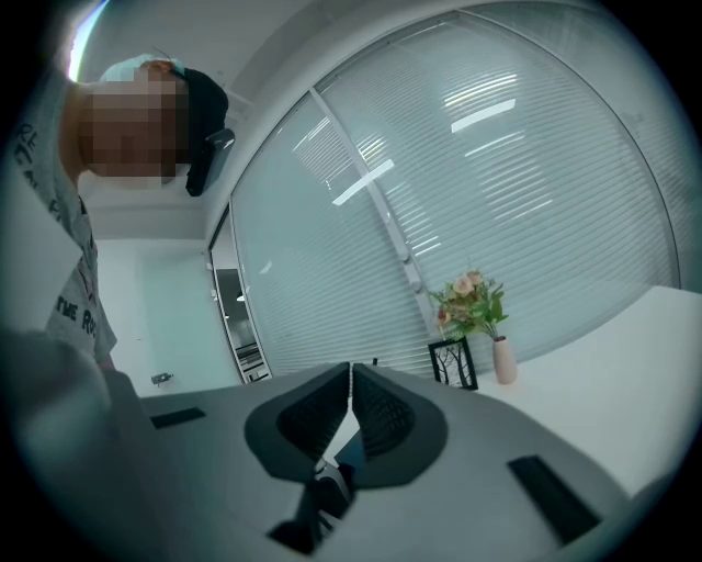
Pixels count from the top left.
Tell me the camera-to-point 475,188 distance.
36.5 cm
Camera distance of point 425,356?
48.8 cm
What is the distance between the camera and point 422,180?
44.0 cm
